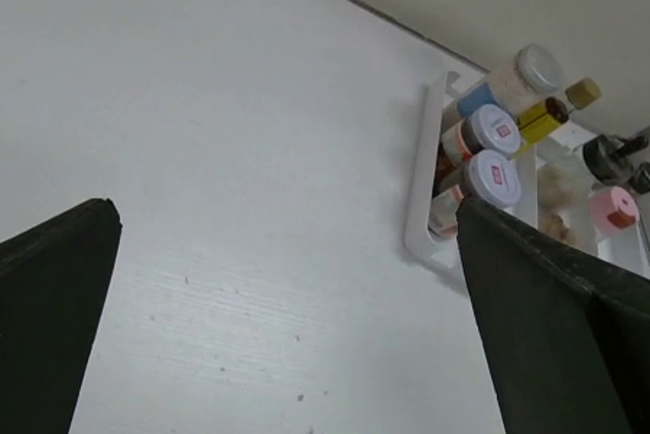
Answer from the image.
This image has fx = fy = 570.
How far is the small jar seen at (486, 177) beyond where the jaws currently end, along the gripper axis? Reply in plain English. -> 243 mm in the pointing direction.
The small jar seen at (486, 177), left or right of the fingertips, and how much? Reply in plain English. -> That's 179 mm right.
